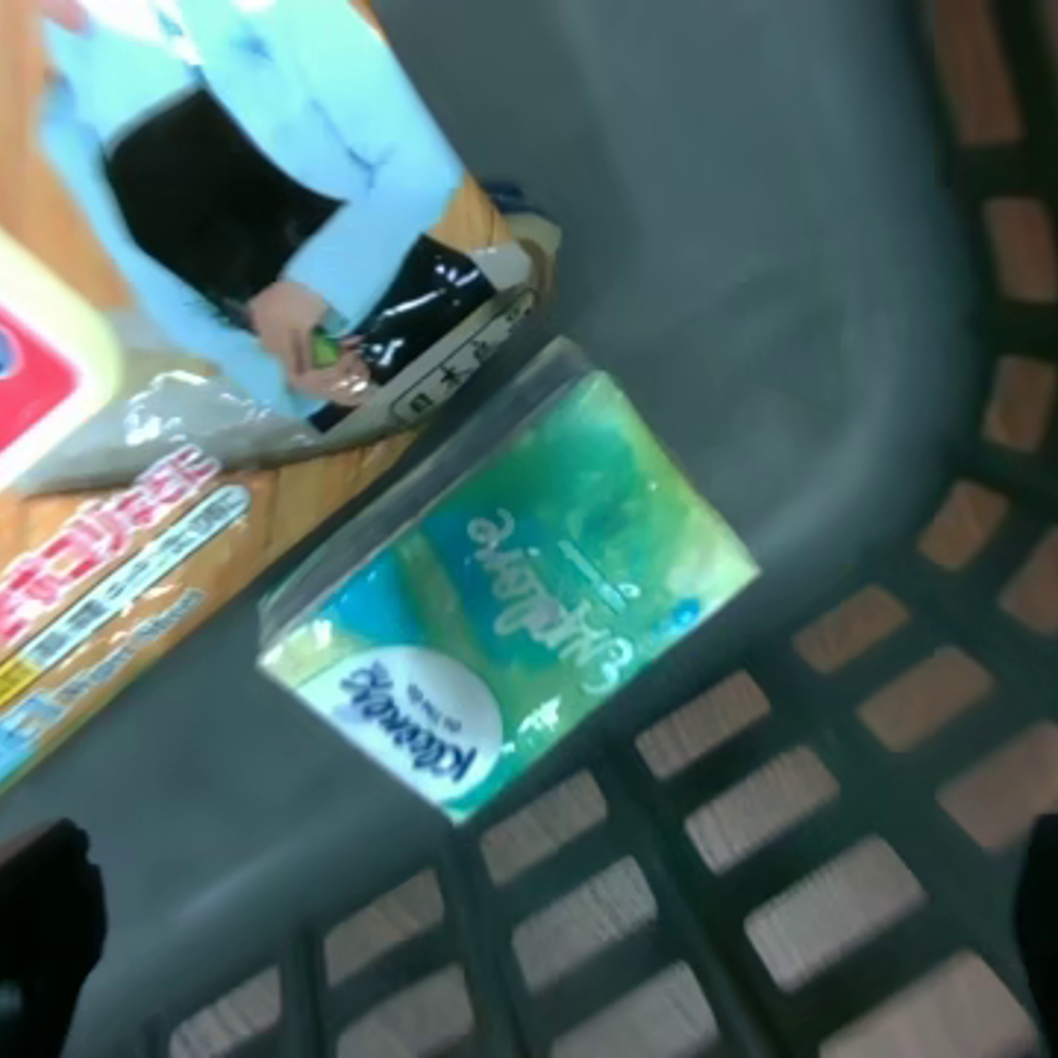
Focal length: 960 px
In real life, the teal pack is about 3 in long.
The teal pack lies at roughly 6 in from the camera.
